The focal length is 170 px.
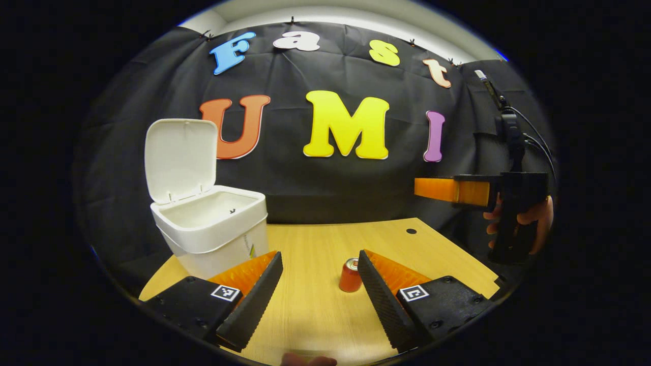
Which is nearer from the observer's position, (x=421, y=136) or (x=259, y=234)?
(x=259, y=234)

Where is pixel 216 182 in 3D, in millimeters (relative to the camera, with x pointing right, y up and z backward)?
(-434, 23, -556)

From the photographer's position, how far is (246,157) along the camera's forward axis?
55.7cm

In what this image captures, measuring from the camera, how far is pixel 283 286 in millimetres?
346

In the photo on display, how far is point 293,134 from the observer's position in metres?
0.558

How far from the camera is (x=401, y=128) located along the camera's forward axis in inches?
24.00

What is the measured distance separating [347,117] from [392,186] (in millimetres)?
379

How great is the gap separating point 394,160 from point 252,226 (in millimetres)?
603

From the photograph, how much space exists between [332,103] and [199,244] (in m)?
0.617

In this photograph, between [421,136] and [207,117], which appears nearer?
[207,117]

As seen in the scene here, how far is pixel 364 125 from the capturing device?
0.573 meters

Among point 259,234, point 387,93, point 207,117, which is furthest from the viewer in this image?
point 387,93

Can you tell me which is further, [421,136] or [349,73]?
[421,136]

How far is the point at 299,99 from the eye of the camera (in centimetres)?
52.8

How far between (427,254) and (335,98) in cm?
79.3

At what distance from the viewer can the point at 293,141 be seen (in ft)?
1.850

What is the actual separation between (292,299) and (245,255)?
187mm

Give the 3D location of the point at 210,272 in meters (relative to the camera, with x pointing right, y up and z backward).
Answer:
(-0.177, -0.151, -0.174)

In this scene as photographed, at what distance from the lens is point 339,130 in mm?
565

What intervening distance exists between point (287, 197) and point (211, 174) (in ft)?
1.084

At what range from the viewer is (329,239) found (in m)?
0.618

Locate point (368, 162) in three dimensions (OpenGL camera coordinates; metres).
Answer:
(0.177, 0.113, -0.617)

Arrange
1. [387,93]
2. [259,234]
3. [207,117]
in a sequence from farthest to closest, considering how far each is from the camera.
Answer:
[387,93]
[207,117]
[259,234]
